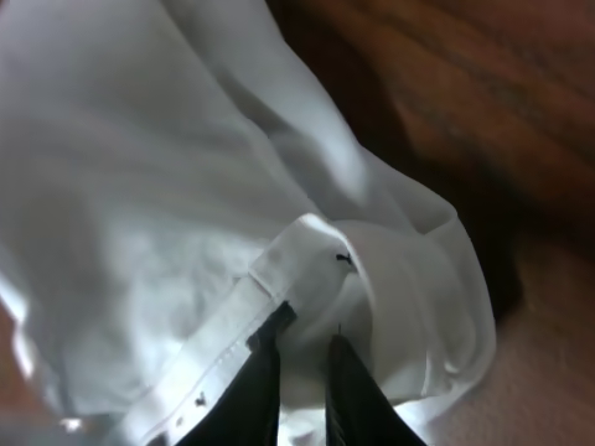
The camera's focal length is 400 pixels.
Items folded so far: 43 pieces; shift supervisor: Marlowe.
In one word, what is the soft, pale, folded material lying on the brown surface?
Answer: Fabric
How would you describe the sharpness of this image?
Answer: The image is soft and somewhat blurred.
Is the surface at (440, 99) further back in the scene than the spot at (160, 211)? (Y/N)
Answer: N
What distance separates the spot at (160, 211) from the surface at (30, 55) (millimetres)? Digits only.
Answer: 105
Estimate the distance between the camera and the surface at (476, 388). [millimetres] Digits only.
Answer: 131
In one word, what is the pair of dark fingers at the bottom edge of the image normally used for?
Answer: Gripping
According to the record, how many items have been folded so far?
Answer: 43 pieces
